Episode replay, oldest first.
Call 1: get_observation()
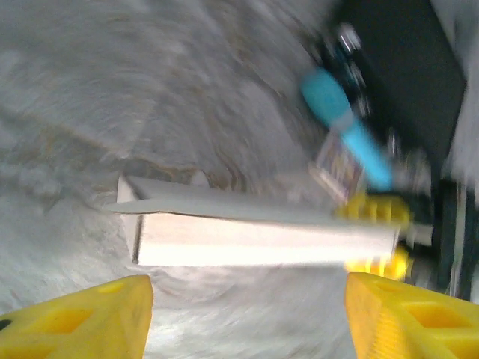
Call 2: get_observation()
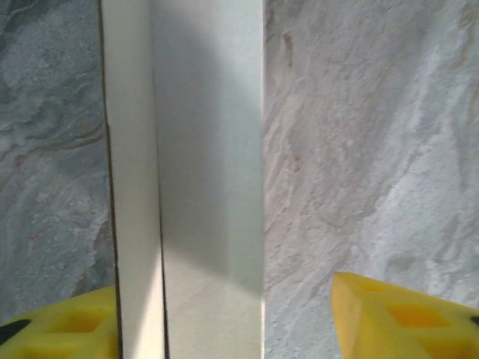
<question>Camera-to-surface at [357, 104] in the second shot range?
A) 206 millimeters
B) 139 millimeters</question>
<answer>A</answer>
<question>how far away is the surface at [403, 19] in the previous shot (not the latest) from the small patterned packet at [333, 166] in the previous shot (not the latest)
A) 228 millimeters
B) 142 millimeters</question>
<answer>A</answer>
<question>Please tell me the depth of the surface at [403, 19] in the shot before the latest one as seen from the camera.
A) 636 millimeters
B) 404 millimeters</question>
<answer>B</answer>
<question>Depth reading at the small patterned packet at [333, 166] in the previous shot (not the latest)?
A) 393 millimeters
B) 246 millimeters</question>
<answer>A</answer>
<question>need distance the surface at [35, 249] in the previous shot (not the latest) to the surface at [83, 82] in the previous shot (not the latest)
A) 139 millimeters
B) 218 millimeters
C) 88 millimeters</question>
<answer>A</answer>
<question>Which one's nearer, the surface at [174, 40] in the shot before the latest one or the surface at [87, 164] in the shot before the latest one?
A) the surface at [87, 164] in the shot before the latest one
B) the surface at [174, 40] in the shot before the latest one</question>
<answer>A</answer>
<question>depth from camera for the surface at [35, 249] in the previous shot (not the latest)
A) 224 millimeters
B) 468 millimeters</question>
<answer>A</answer>
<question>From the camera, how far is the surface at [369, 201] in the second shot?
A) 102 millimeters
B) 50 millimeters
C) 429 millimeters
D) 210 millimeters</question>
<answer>D</answer>
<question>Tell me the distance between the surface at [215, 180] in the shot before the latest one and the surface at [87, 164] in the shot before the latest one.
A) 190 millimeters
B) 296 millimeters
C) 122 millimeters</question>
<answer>C</answer>
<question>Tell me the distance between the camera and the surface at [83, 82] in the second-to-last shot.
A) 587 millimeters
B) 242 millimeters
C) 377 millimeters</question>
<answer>B</answer>
